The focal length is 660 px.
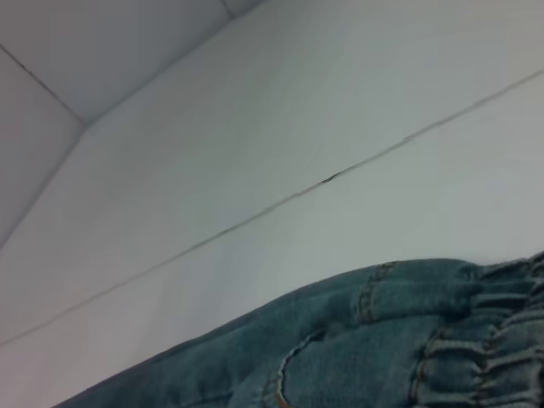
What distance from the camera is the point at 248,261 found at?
47.2cm

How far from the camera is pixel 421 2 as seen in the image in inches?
23.11

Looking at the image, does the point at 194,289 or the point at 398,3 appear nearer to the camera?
the point at 194,289

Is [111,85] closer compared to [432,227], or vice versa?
[432,227]

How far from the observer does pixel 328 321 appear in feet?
1.068

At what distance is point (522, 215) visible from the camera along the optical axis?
0.312m

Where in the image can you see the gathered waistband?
(517, 369)

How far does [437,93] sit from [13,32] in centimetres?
92.1

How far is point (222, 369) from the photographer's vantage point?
1.222 ft

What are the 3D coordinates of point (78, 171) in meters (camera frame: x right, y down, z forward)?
(-0.306, -0.052, 1.074)

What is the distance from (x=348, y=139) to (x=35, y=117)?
844 millimetres

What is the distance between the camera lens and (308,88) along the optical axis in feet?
2.068

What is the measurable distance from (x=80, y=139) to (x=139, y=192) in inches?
20.40

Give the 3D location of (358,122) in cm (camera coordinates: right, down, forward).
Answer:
(6.6, -6.3, 50.5)

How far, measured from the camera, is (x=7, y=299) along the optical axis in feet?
2.740

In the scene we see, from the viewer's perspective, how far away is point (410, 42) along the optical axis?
1.780 feet

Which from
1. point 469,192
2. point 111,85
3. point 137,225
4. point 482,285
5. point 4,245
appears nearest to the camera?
point 482,285

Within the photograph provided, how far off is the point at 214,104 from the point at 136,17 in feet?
1.194
